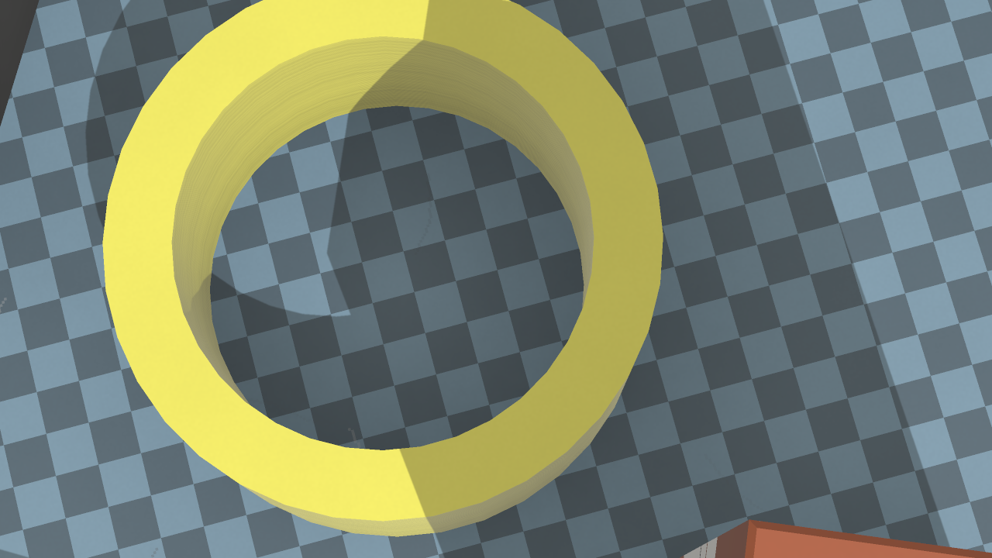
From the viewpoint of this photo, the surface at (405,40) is 37 centimetres away.
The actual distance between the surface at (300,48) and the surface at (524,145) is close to 6 centimetres.
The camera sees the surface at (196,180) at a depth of 38 centimetres.
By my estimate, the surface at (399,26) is 37 centimetres from the camera.
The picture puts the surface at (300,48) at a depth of 37 centimetres.
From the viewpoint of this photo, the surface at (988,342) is 41 centimetres away.
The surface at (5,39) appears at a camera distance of 41 centimetres.
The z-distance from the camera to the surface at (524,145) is 41 centimetres.
